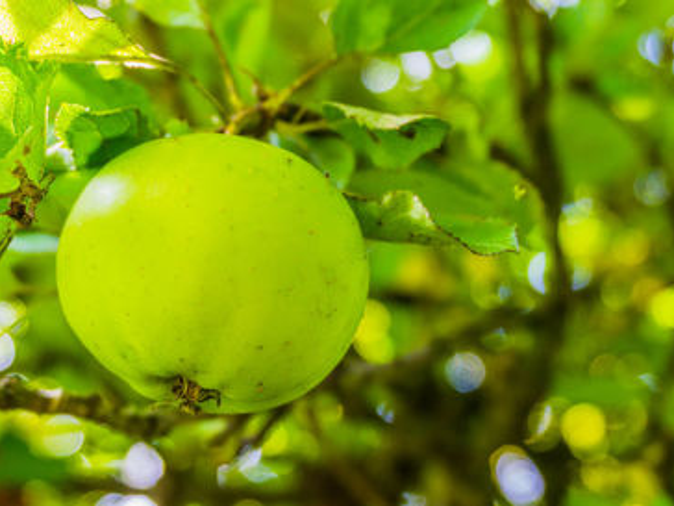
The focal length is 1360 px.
1. Compute the norm of the vector from the green leaf located at (463,199) to the green apple located at (213,271).
9.8 centimeters
2. please estimate depth for the green leaf located at (463,199)
36.6 centimeters
3. How wide does the green apple located at (213,271) measure?
6.6 centimeters
